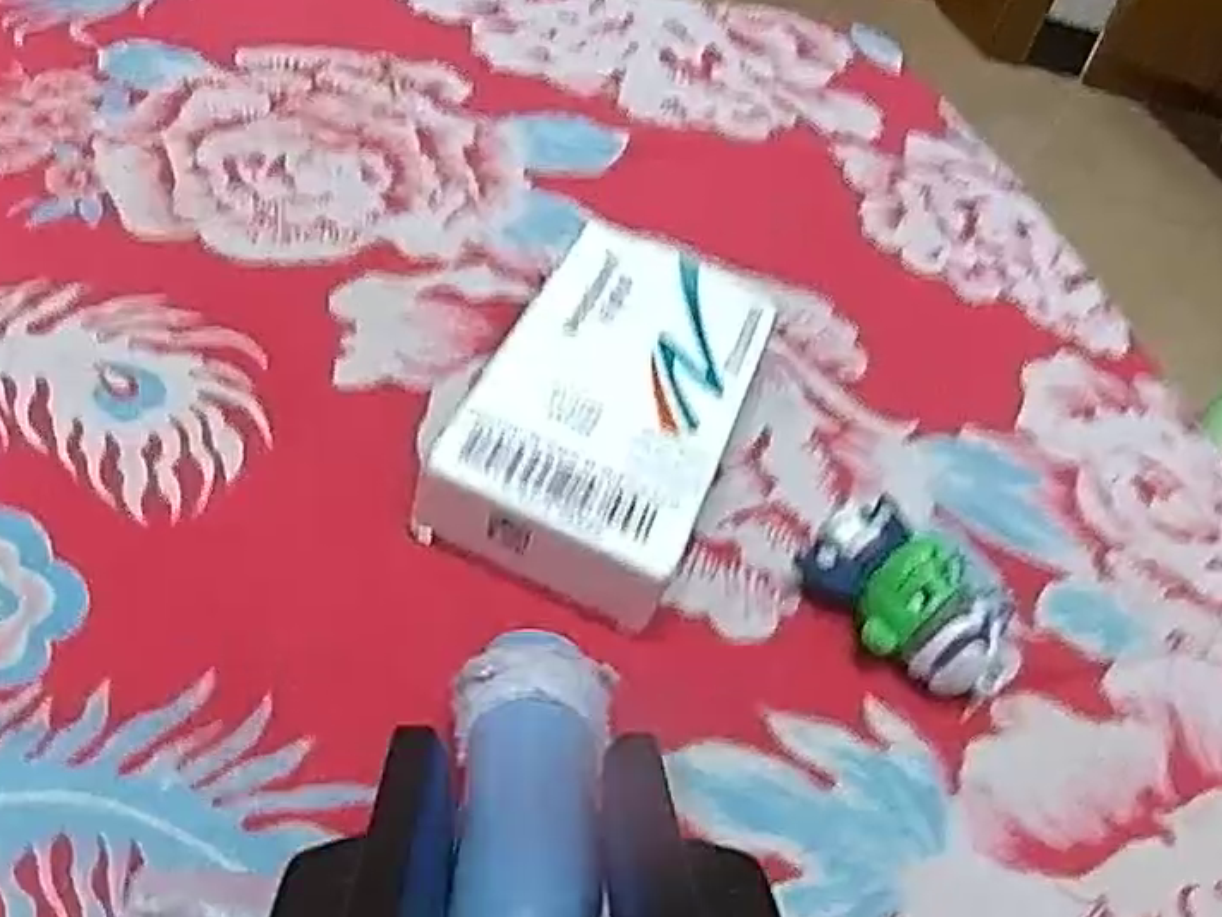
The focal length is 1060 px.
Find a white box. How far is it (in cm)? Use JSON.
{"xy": [574, 459], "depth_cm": 19.5}
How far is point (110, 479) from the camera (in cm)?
19.4
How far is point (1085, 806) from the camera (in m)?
0.190
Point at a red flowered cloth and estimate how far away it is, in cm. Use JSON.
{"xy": [31, 382], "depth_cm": 20.5}
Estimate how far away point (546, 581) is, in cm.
19.6
